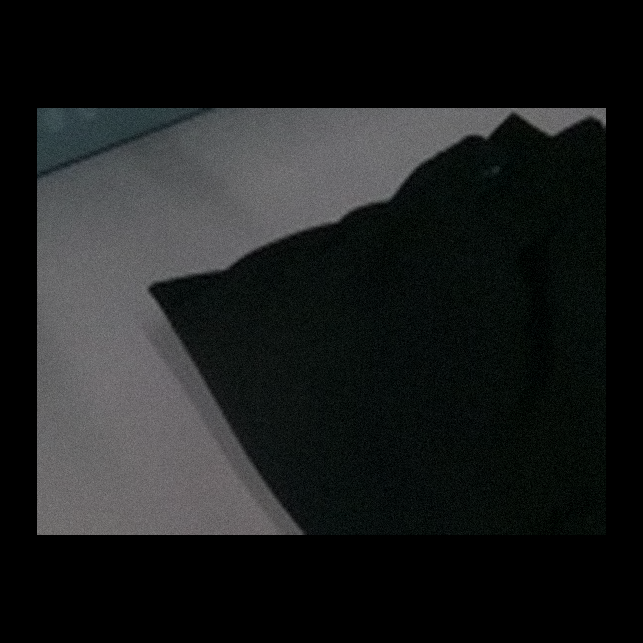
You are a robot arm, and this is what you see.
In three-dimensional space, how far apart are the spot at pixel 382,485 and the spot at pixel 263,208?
The distance is about 14.9cm.

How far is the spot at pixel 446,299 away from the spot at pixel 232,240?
roughly 9.3cm

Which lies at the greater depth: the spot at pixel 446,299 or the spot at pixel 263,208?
The spot at pixel 263,208 sits farther back.

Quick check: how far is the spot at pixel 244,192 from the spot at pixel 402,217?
Roughly 7.7cm.

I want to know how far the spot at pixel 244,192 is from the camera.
Somewhere near 33.9cm.

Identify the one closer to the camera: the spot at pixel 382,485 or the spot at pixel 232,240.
The spot at pixel 382,485.

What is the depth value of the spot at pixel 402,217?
I'd say 28.9cm.

